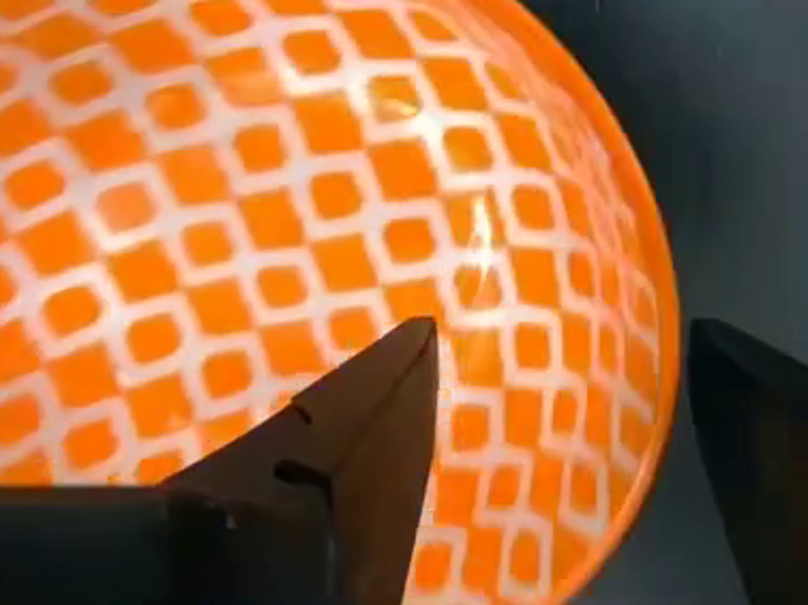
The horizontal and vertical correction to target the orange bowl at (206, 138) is 6 centimeters left and 3 centimeters up.
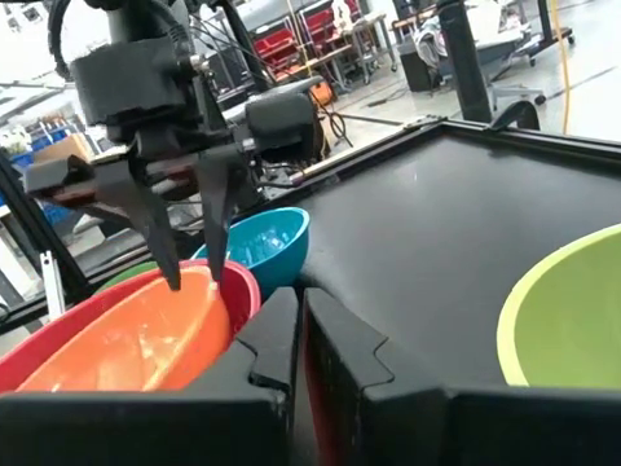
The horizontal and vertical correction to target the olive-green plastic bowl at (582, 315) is 13 centimeters right and 4 centimeters down.
